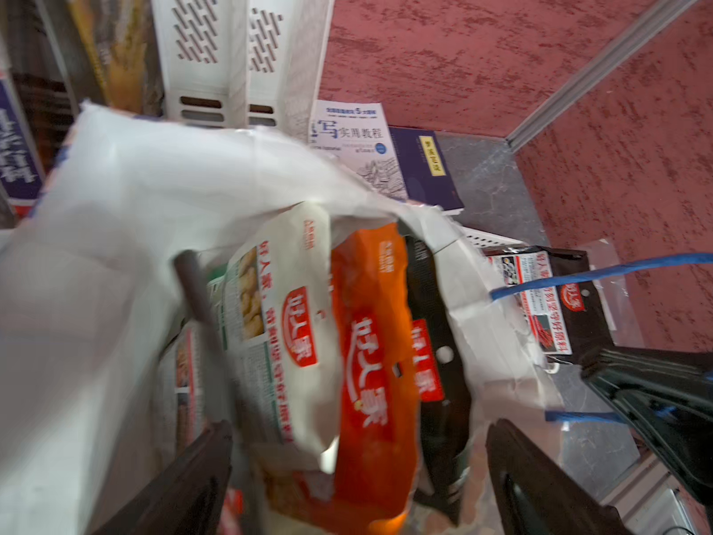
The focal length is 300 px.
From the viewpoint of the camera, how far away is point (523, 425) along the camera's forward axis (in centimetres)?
17.5

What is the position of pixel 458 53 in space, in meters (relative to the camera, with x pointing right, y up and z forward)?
(0.180, 0.353, 0.524)

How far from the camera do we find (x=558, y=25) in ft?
1.713

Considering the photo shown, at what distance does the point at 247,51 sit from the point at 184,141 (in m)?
0.336

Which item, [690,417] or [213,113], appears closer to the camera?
[690,417]

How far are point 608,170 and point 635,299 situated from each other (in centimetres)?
26.4

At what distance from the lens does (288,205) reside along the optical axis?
20.7 cm

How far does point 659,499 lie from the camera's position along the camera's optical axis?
0.570 meters

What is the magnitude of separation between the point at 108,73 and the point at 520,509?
360 mm

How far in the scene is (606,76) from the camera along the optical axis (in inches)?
24.58

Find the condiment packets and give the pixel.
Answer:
(370,351)

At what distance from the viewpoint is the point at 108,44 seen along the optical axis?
24.0 cm

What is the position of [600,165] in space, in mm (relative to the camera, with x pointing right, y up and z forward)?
(539, 211, 654)

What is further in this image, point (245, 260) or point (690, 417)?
point (245, 260)

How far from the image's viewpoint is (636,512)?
53.8 cm

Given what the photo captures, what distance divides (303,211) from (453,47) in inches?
19.59

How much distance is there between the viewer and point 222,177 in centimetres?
18.0
